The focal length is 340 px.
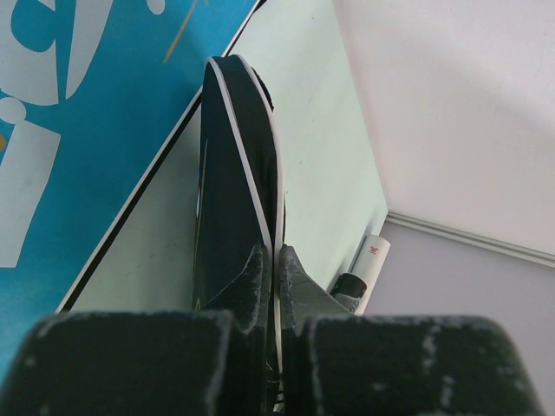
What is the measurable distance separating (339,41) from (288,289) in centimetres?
50.5

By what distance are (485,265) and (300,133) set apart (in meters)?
0.753

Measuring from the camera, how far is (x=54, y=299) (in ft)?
0.731

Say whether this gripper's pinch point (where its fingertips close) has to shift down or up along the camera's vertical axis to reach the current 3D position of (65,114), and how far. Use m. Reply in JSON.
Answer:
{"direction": "up", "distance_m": 0.075}

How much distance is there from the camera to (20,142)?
184 mm

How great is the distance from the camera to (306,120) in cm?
48.8

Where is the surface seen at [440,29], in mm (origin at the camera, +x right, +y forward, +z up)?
(211, 444, 241)

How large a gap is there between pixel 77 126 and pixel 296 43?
0.298 meters

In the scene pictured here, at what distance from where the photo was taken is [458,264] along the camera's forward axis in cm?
96.3

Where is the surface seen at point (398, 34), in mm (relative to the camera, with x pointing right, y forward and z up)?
(167, 477, 250)

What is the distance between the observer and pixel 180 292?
365mm

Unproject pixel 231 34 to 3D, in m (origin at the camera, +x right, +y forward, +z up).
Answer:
(-0.043, 0.296, 0.155)

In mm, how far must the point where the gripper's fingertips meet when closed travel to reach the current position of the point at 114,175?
152

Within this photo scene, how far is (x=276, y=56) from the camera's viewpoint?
0.391 m

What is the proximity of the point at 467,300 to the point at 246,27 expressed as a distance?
905 millimetres

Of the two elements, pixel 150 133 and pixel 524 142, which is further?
pixel 524 142

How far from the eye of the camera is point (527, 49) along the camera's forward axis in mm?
421

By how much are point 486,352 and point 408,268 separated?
1.055 meters

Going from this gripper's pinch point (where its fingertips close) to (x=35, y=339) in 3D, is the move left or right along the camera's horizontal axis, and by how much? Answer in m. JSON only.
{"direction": "left", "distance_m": 0.022}

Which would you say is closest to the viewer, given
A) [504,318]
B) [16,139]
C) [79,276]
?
[16,139]

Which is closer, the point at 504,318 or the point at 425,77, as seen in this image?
the point at 425,77

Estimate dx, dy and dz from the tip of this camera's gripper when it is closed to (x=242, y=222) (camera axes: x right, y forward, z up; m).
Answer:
(-0.015, 0.005, 0.012)

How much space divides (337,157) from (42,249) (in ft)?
1.616

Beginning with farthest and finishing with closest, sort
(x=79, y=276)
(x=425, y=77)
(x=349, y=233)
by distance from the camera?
(x=349, y=233) > (x=425, y=77) > (x=79, y=276)

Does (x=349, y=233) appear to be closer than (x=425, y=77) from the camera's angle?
No

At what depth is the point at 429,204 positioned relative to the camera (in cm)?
89.7

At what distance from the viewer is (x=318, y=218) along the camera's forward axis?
616mm
